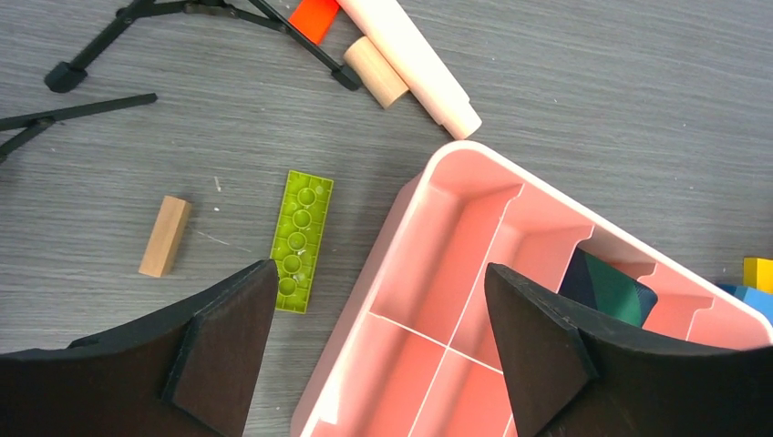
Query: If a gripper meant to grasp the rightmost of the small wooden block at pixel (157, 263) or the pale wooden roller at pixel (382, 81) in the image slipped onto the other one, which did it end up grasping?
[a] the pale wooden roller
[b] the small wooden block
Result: b
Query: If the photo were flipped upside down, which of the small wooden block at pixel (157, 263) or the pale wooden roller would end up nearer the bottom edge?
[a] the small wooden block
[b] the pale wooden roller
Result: b
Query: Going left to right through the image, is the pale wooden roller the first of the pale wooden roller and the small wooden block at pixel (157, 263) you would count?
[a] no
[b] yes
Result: a
